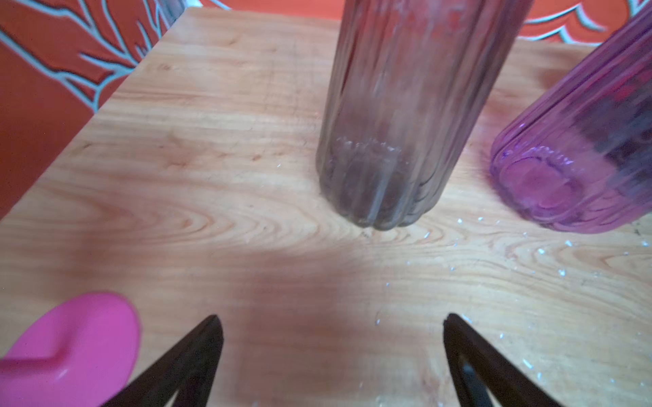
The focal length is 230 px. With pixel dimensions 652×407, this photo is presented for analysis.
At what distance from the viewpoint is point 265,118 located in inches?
9.59

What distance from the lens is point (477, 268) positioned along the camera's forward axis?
0.173 metres

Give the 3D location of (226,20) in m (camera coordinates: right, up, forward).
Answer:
(-0.159, 0.248, 0.345)

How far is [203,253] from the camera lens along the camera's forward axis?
0.558 feet

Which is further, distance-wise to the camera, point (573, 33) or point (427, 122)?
point (573, 33)

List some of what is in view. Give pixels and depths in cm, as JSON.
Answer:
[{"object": "purple vase", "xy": [578, 158], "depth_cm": 15.2}, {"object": "pink goblet", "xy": [70, 345], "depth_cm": 13.6}, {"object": "brown vase", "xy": [398, 116], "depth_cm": 10.2}]

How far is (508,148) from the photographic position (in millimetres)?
185

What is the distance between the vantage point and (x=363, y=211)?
0.537 feet

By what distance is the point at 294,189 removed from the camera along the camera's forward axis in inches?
7.90

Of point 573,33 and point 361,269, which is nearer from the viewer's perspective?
point 361,269

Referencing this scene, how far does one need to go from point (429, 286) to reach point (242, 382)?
0.436 feet

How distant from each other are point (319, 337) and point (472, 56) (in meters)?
0.159

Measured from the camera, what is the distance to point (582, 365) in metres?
0.145

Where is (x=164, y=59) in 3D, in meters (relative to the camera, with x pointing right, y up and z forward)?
(-0.212, 0.161, 0.288)

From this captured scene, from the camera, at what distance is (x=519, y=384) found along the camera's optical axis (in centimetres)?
6.0

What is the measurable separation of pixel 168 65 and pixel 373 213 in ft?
1.010

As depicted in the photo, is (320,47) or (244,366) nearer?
(244,366)

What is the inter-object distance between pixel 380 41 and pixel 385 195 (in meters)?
0.081
